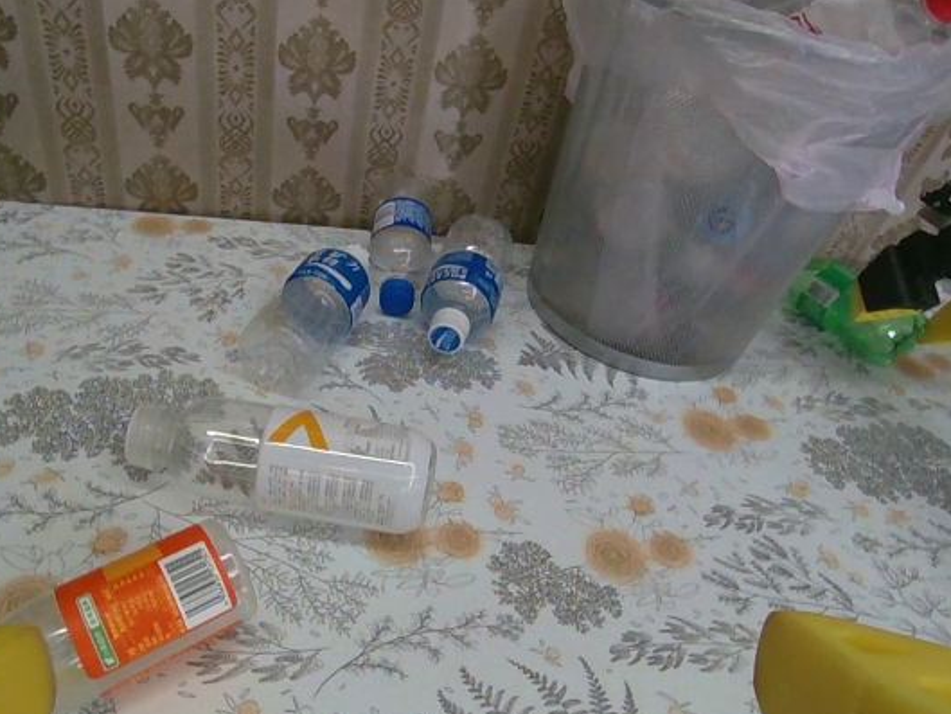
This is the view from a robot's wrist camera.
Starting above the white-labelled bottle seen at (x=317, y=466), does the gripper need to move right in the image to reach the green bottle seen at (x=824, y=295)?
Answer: Yes
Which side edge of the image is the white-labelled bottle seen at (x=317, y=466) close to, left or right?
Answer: Left
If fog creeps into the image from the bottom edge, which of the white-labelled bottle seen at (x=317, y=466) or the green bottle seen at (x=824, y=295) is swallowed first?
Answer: The white-labelled bottle
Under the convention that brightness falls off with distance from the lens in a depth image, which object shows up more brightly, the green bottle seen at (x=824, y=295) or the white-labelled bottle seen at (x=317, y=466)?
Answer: The white-labelled bottle
